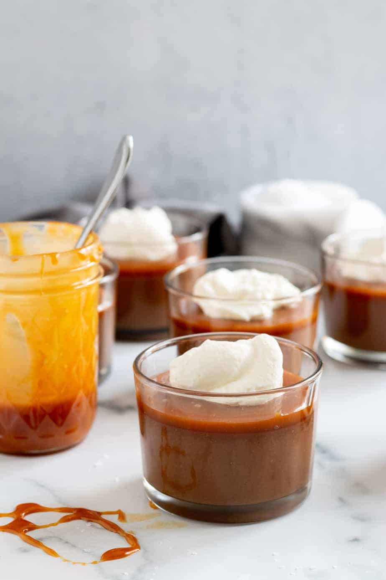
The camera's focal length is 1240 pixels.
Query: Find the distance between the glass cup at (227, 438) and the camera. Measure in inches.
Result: 19.8 in.
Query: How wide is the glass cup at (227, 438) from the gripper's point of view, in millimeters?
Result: 78 mm.
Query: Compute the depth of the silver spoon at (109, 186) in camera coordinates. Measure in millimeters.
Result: 581 mm.
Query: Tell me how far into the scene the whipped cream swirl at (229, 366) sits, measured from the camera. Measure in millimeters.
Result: 511 mm.
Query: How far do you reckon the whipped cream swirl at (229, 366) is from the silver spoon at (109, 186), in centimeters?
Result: 12.0 cm.
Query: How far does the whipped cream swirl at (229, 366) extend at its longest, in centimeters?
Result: 4.7 cm.
